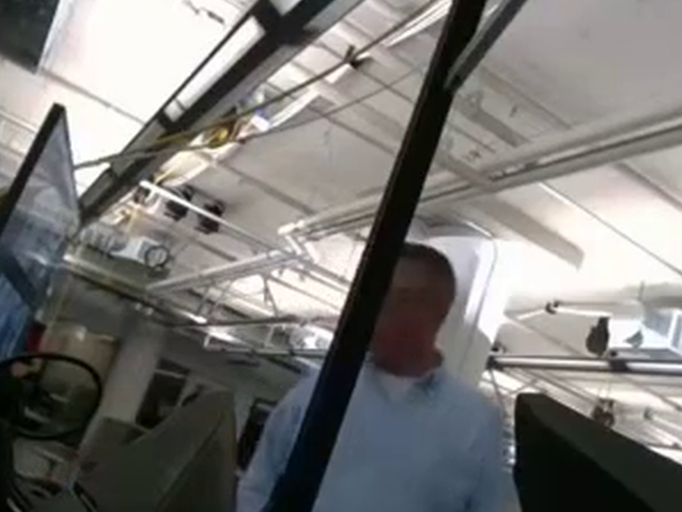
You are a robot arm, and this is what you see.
the point at x=256, y=338 range from camera (meters) ... 3.36
more distant of the point at x=219, y=237 / the point at x=669, y=79 ... point at x=219, y=237
distance from camera to the point at x=623, y=74 (meters) ... 2.08
Distance (the point at x=256, y=338, the point at x=669, y=79) (meters) ... 2.02
the point at x=582, y=441 depth (meters) ... 0.09
